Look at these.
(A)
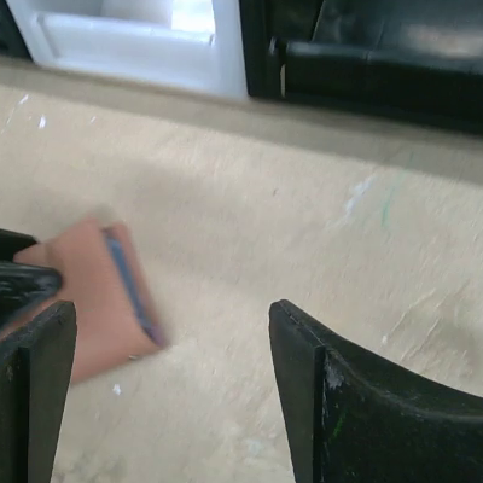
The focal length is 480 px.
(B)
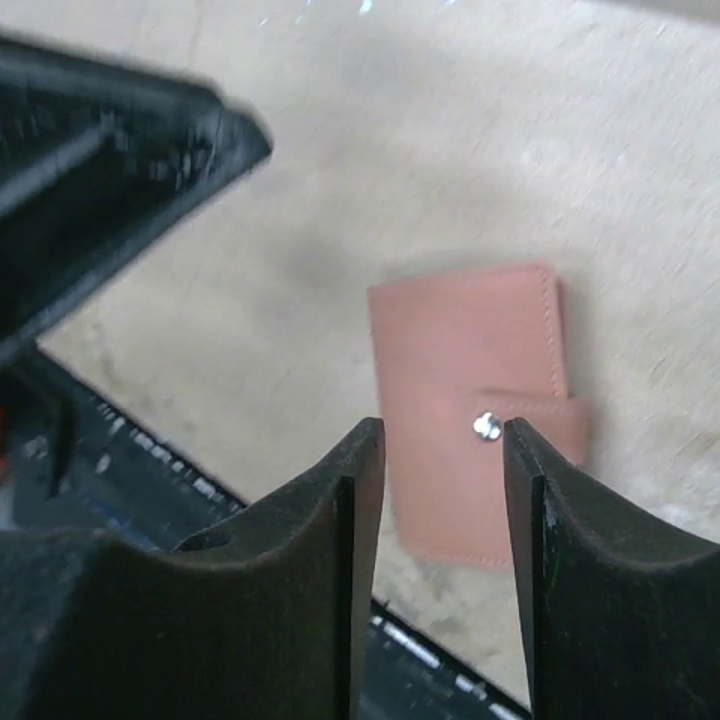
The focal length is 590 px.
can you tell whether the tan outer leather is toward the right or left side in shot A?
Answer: Left
